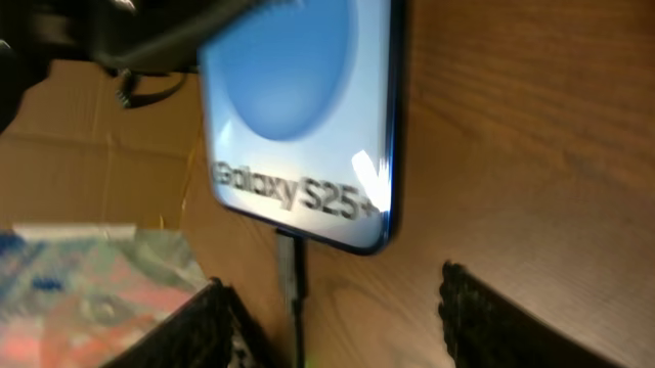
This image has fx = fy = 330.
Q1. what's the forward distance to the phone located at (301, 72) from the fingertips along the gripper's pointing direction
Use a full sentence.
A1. The gripper's remaining advance to be level with the phone located at (301, 72) is 1.7cm.

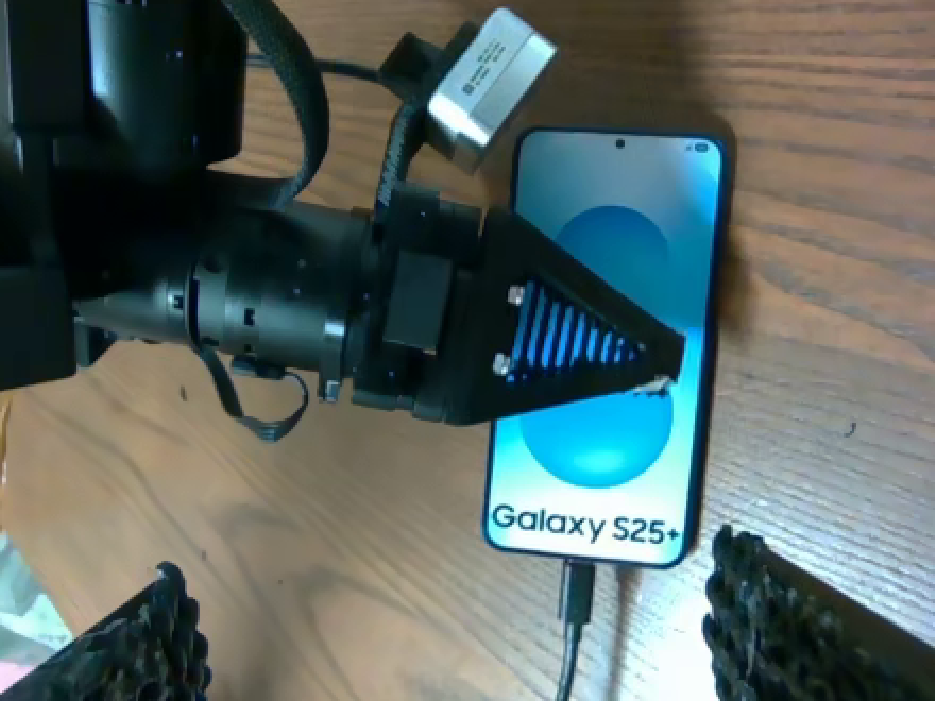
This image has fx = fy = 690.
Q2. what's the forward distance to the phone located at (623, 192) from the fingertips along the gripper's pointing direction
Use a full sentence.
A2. The gripper's remaining advance to be level with the phone located at (623, 192) is 18.3cm.

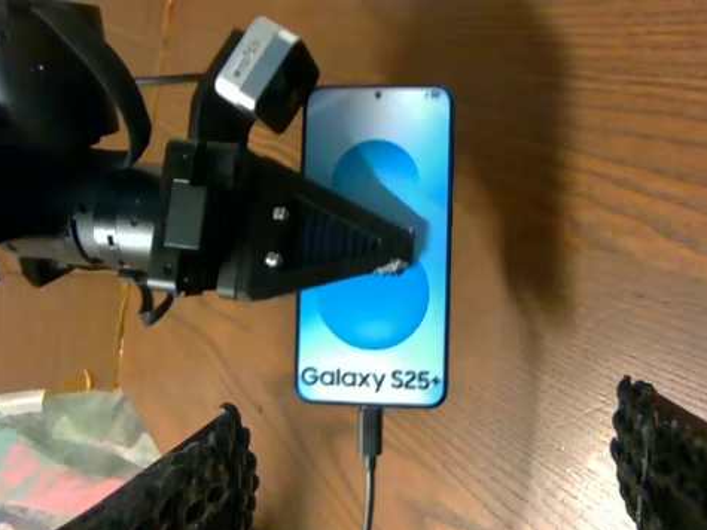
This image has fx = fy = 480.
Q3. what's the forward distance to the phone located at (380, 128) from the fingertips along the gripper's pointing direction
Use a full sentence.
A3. The gripper's remaining advance to be level with the phone located at (380, 128) is 16.7cm.

